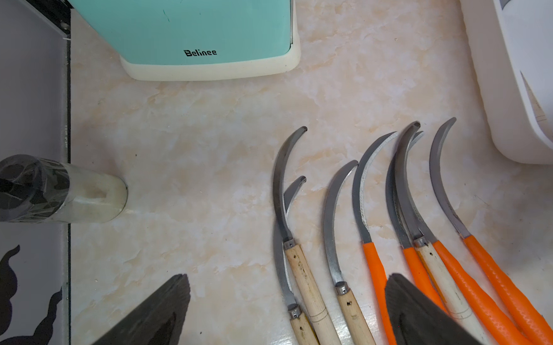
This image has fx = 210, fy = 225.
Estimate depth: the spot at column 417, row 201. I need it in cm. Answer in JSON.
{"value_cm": 29.5}
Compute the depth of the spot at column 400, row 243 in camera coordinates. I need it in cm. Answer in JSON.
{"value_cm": 28.5}
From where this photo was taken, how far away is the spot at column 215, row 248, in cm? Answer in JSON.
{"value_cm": 29.5}
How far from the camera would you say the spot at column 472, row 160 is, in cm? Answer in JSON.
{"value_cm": 30.2}
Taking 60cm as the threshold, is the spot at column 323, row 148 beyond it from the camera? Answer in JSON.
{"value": false}
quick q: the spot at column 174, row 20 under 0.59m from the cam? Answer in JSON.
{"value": true}
